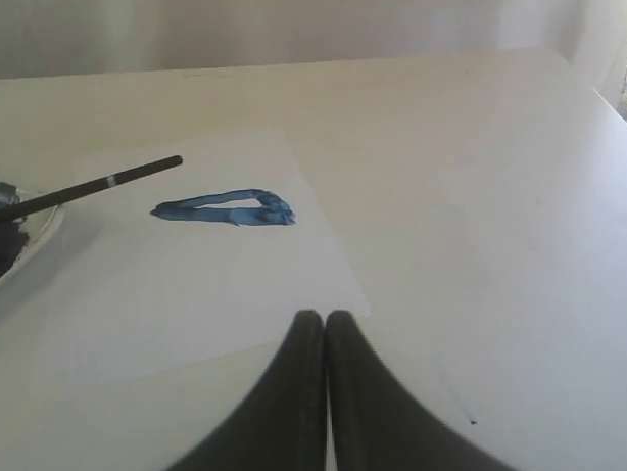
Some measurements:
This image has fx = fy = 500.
(1) Tell me the distance from the viewpoint to the point at (85, 410). (Unit: millimeters) No need to be exact. Answer in JSON.
Solution: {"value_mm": 291}
(2) Tell me the distance from the viewpoint to the point at (617, 382). (Unit: millimeters) No need to be exact. Answer in JSON.
Solution: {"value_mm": 286}
(3) Tell me the distance from the viewpoint to the point at (290, 67). (Unit: millimeters) No need to be exact. Answer in JSON.
Solution: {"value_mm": 695}
(4) Tell me the distance from the viewpoint to the point at (59, 320). (Unit: millimeters) No need to be exact. Answer in JSON.
Solution: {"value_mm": 345}
(5) Tell me the distance from the viewpoint to the point at (519, 72). (Unit: millimeters) No need to be exact. Answer in JSON.
Solution: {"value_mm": 635}
(6) Tell me the distance from the viewpoint to the point at (181, 92). (Unit: millimeters) No need to be exact. Answer in JSON.
Solution: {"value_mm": 652}
